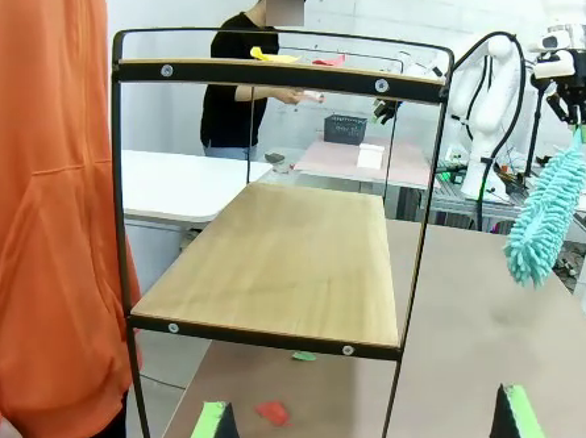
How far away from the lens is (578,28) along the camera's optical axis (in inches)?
27.28

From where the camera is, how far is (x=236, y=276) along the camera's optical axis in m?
0.403

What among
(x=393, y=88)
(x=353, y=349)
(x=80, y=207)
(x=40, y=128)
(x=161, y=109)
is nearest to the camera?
(x=393, y=88)

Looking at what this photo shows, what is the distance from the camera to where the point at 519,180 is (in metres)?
2.257

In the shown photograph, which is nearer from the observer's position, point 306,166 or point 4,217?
point 4,217

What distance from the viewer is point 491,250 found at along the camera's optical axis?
962 mm

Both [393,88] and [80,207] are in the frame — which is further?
[80,207]

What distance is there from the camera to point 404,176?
1934 mm

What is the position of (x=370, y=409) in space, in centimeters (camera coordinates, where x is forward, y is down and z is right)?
(47.9, 20.6, 8.3)

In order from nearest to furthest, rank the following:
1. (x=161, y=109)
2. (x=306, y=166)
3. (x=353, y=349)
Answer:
(x=353, y=349)
(x=306, y=166)
(x=161, y=109)

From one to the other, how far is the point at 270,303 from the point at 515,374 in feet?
1.226

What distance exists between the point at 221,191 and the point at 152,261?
102.8 centimetres

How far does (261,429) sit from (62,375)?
239mm

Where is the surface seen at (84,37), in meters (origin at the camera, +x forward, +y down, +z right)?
(0.511, -0.223, -0.251)

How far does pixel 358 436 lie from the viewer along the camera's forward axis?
17.31 inches

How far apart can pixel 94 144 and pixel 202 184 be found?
0.713 metres

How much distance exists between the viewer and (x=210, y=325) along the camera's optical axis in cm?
33.0

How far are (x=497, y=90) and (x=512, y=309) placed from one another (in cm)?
137.6

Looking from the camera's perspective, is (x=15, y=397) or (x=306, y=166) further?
(x=306, y=166)

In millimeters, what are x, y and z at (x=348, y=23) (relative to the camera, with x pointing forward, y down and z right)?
(3324, -1465, 382)

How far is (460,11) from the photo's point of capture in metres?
3.178

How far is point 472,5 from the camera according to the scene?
123.98 inches

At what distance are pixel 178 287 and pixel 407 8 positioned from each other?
3413mm
